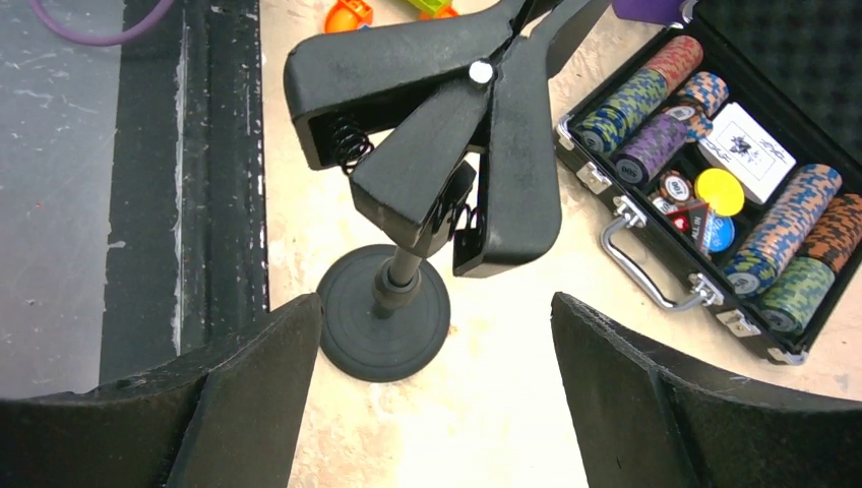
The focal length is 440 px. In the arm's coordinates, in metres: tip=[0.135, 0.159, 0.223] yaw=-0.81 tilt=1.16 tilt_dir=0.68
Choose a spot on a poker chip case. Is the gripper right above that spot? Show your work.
Poker chip case: at (712, 183)
Where the gripper would land: (433, 328)
Gap right in the picture ≈ 0.306 m
Gap up in the picture ≈ 0.177 m
Picture right, in the arm's axes = (cos(yaw), sin(yaw)) = (cos(-0.81), sin(-0.81)) = (0.689, -0.724)
Picture up, in the arm's axes = (-sin(yaw), cos(yaw)) = (0.724, 0.689)
Move = gap right × picture right + gap up × picture up = 0.306 × (0.689, -0.724) + 0.177 × (0.724, 0.689) = (0.339, -0.100) m
Target = tip + move = (0.135, 0.159) + (0.339, -0.100) = (0.474, 0.059) m
Distance to move = √(0.339² + (-0.100)²) = 0.353 m
Lined up (within 0.02 m)? 0.353 ≥ 0.02, so no
